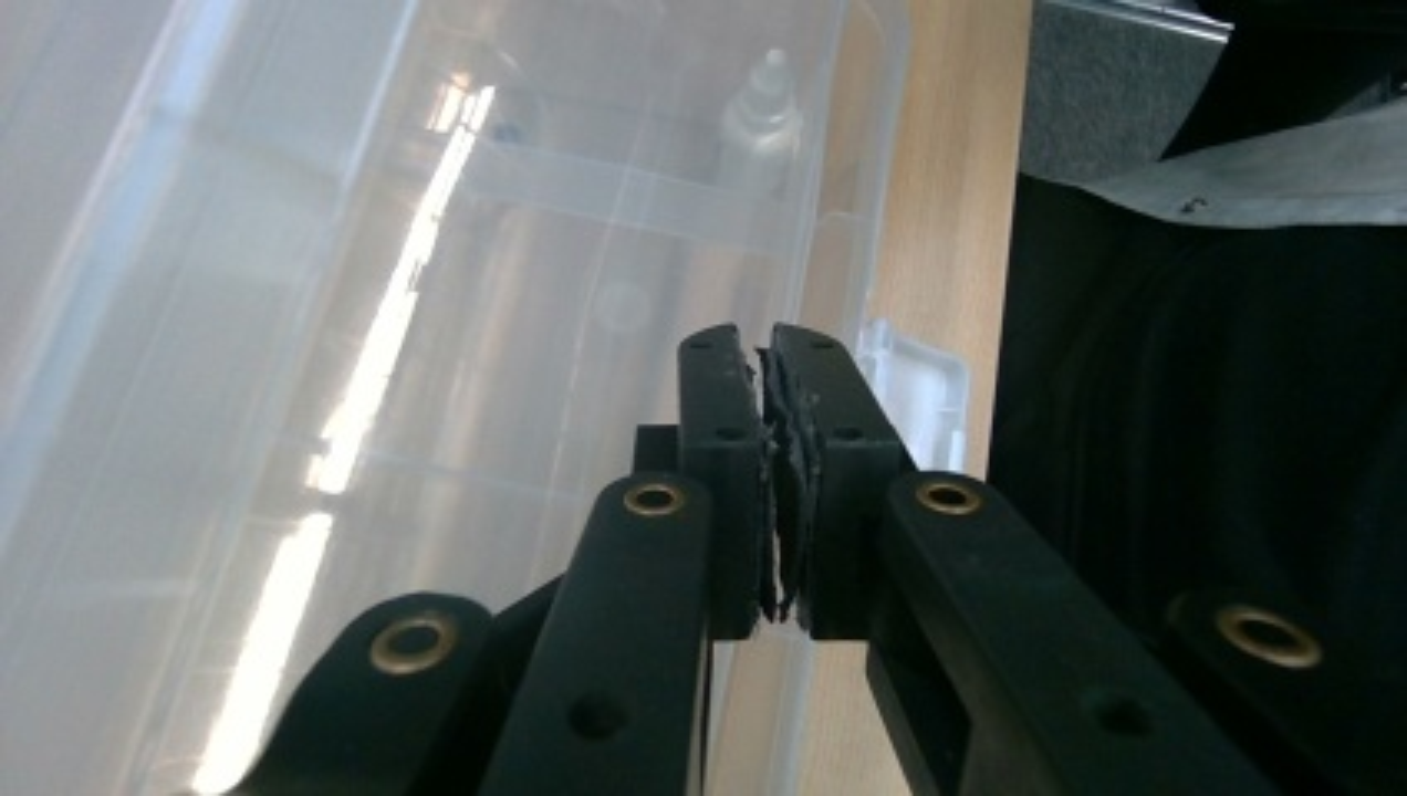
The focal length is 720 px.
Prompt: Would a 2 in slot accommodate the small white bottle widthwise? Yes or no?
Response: Yes.

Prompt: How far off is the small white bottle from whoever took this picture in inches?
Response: Estimated at 13.3 in.

